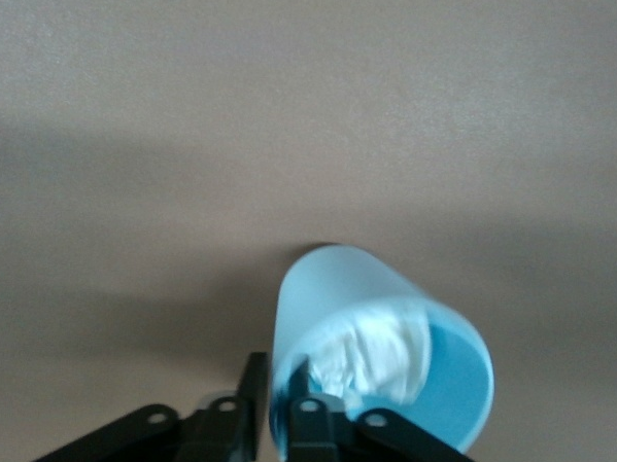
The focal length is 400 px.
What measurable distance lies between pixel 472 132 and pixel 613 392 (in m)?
0.191

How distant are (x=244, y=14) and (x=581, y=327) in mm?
247

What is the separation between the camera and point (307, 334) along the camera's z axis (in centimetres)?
13.3

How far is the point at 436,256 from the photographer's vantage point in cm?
20.9

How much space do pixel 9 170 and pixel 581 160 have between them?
27.5 cm

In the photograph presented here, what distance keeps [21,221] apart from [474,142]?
0.217 m

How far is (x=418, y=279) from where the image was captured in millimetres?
211

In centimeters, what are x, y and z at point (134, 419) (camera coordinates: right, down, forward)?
(-4.8, 5.2, 10.8)

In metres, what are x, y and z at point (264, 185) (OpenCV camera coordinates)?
(-0.021, -0.021, 0.189)

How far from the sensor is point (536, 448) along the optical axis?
0.812 feet

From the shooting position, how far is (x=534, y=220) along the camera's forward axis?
212mm

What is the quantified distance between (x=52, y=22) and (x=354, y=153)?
0.139m

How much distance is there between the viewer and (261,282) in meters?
0.200

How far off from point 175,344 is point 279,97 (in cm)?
13.2

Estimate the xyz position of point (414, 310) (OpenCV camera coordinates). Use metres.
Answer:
(0.042, 0.031, 0.157)

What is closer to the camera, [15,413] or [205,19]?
[205,19]

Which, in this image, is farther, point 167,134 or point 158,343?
point 158,343

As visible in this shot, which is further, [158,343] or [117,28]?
[158,343]

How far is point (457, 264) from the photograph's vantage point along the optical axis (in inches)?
8.35

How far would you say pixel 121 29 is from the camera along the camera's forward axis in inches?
6.57

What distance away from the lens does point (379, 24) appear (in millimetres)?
180
